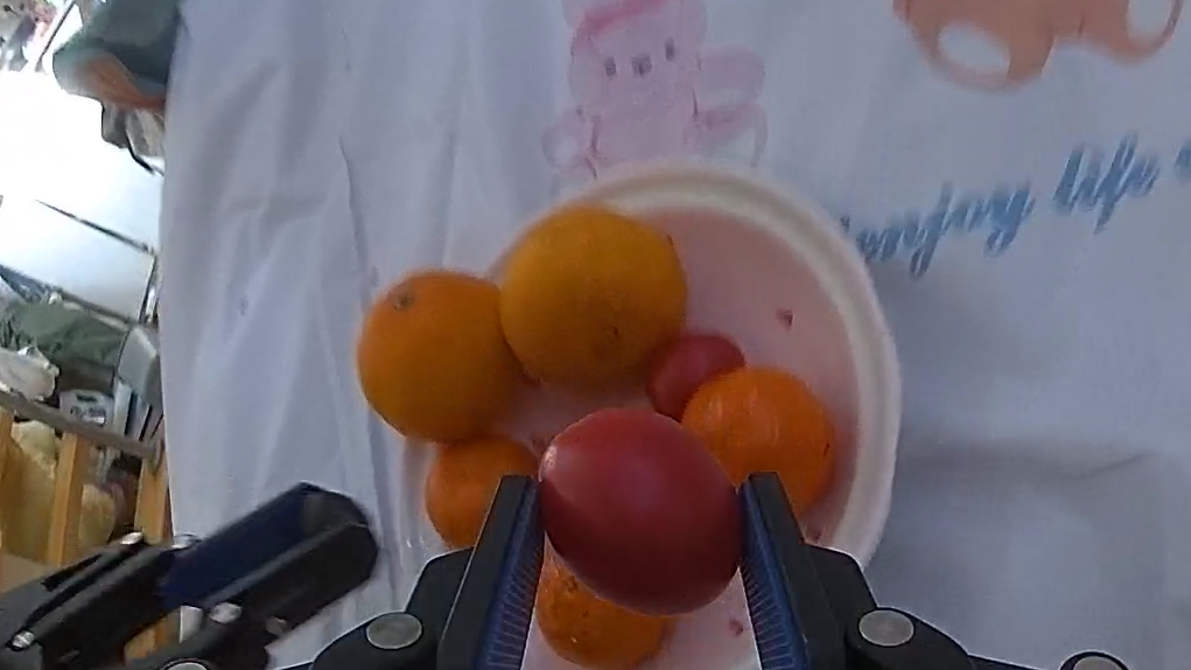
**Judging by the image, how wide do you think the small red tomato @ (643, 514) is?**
~3.7 centimeters

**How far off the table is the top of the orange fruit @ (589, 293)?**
~4.5 centimeters

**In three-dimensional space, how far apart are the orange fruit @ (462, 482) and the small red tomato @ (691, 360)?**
~9.3 centimeters

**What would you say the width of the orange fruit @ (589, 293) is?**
~6.2 centimeters

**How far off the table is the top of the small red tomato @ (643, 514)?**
~10.6 centimeters

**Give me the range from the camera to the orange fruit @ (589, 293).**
~22.0 centimeters

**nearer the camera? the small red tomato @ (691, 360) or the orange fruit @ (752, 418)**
the orange fruit

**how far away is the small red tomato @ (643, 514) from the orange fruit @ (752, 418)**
~8.1 centimeters

